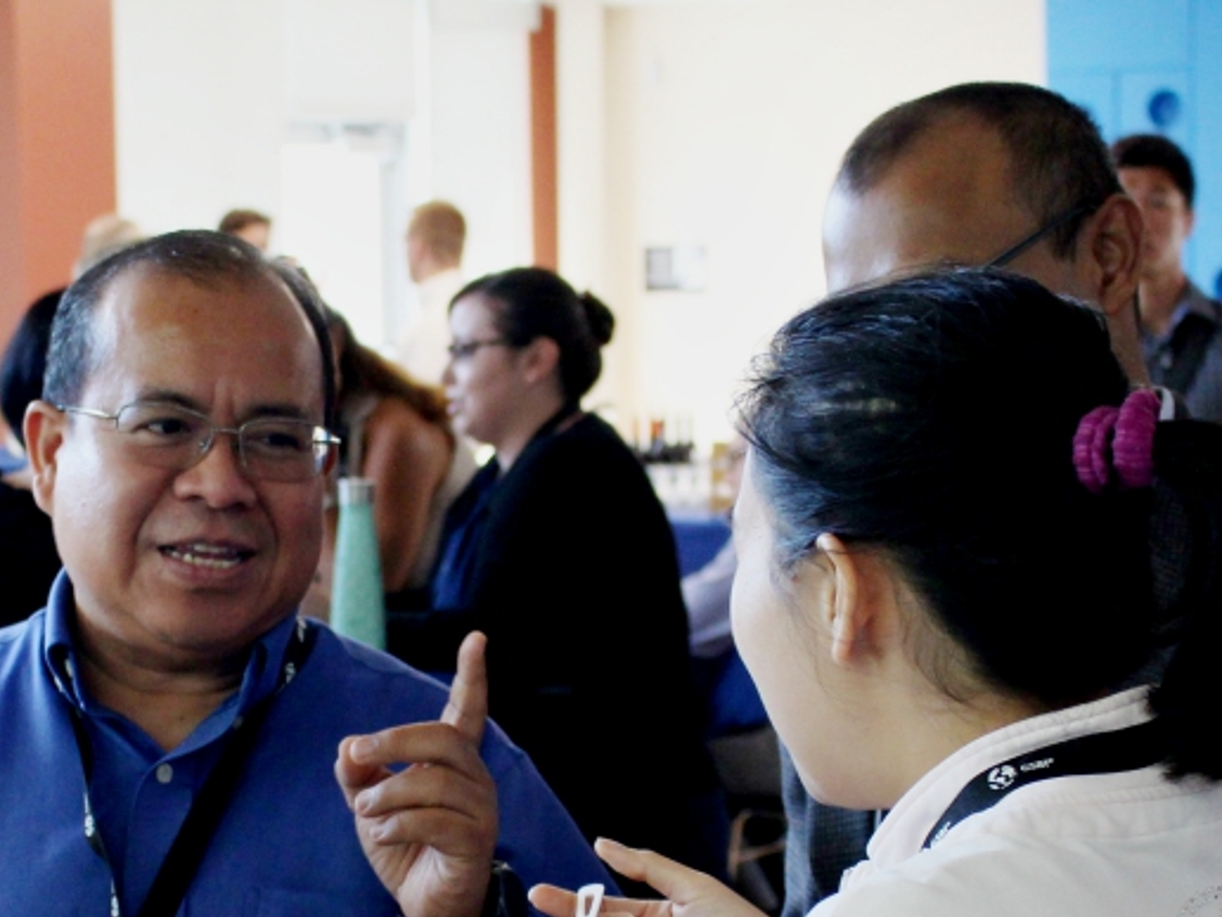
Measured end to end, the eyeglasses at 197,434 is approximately 0.17 metres.
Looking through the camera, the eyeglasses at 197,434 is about 1.90 metres away.
